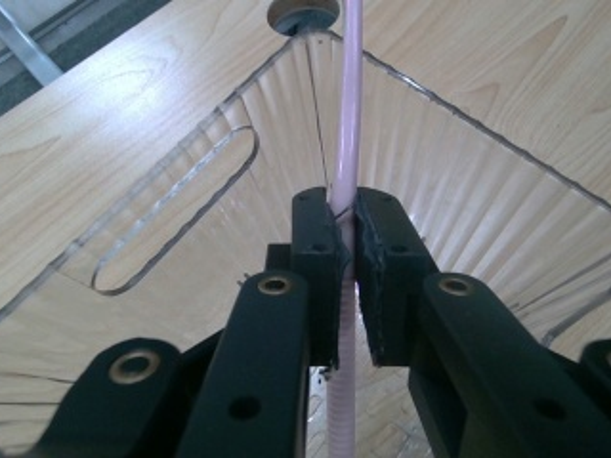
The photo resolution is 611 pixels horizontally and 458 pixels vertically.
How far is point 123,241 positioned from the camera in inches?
8.55

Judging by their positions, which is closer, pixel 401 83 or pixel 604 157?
pixel 604 157

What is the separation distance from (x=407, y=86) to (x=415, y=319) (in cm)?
19.0

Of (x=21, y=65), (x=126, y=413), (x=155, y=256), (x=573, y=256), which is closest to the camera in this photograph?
(x=126, y=413)

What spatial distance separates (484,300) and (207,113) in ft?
0.702

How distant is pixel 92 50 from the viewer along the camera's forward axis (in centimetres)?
120.0

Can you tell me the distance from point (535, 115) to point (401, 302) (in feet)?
0.619

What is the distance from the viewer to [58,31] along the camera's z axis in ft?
4.101

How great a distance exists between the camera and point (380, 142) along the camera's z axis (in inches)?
8.85

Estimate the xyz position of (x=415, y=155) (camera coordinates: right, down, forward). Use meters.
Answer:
(0.058, -0.039, 0.218)

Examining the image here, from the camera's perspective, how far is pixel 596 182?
200mm

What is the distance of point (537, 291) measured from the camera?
18.2 cm

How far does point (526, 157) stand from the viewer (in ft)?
0.690

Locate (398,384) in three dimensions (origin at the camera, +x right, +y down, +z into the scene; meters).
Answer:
(0.038, 0.064, 0.170)

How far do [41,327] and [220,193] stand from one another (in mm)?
108

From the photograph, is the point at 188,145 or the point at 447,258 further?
the point at 188,145

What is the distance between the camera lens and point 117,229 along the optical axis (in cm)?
22.1
